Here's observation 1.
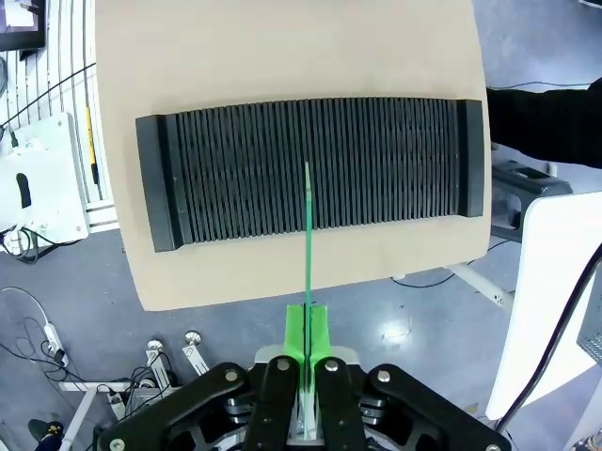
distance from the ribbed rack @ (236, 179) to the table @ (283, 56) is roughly 18.3 centimetres
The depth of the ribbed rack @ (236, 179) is 43.3 centimetres.
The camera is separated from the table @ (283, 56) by 41.8 centimetres.
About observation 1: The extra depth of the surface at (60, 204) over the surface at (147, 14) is 15.7 centimetres.
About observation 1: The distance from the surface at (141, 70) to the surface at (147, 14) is 8.8 centimetres.
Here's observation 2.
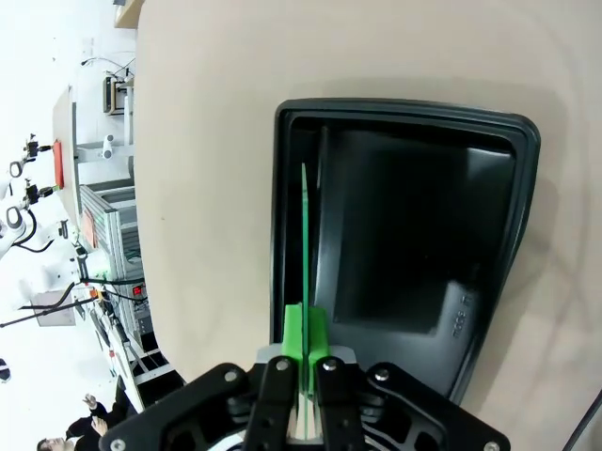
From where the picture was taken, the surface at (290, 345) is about 12.0 centimetres away.
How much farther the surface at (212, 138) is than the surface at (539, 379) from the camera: 16.4 centimetres.
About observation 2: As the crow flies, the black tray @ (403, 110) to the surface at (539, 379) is 14.8 centimetres.
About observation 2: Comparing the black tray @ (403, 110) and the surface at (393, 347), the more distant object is the surface at (393, 347).
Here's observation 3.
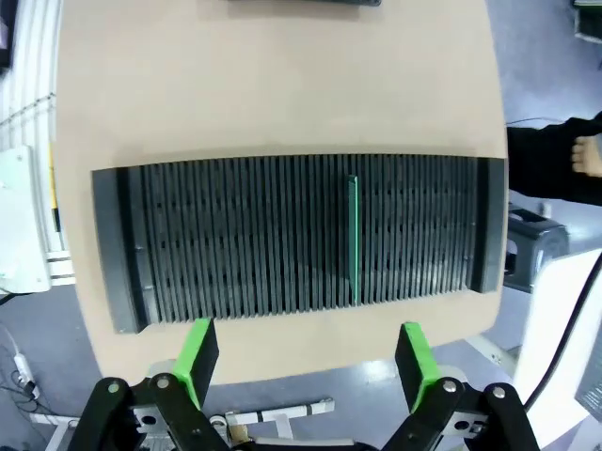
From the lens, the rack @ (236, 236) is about 35.5 centimetres away.
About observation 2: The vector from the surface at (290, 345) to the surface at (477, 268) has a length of 9.4 centimetres.
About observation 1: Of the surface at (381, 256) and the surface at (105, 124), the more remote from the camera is the surface at (381, 256).
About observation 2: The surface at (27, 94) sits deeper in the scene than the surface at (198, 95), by 156.7 centimetres.
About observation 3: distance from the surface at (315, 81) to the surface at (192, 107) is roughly 14.2 centimetres
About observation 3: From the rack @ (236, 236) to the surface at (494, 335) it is 183.2 centimetres.
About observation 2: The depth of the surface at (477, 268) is 14.4 centimetres.
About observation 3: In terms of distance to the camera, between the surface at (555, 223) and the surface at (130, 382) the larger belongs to the surface at (555, 223).
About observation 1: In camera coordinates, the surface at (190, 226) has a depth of 44.1 centimetres.
